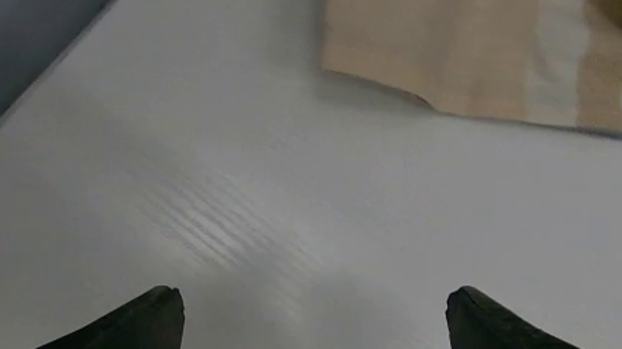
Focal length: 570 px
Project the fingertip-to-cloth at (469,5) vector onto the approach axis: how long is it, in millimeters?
around 161 mm
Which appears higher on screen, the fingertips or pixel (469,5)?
pixel (469,5)
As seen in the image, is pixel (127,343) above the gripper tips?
no
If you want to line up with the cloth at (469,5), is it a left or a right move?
right
